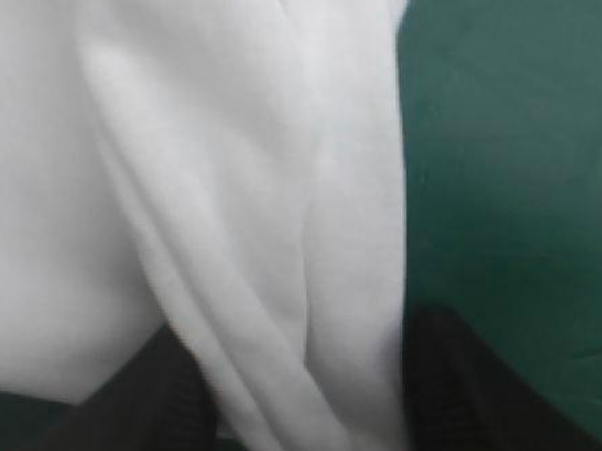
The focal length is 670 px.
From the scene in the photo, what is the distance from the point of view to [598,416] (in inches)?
4.76

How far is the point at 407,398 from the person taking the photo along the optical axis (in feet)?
0.396

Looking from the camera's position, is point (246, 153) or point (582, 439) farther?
point (246, 153)

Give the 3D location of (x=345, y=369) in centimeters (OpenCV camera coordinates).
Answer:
(0.8, 2.4, 11.7)

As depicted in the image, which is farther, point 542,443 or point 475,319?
point 475,319

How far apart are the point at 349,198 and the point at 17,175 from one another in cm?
5.6

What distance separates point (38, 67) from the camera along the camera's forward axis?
10.9cm

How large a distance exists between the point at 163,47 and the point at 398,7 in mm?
36

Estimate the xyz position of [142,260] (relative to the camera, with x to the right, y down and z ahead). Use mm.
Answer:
(-25, 6, 110)

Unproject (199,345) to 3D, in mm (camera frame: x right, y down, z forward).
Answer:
(-15, 18, 105)

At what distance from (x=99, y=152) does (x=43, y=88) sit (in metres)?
0.014

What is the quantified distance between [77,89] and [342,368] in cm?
6.4

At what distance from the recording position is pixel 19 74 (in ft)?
0.360

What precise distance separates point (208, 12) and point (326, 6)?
18 millimetres

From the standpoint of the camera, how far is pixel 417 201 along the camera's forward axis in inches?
4.34

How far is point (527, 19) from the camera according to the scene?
10.0cm

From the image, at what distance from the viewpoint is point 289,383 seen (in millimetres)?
116

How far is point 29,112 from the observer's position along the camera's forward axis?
11.2 centimetres

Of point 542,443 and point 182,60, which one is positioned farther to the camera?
point 182,60

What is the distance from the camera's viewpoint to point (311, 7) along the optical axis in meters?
0.101

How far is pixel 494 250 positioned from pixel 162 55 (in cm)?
6.2
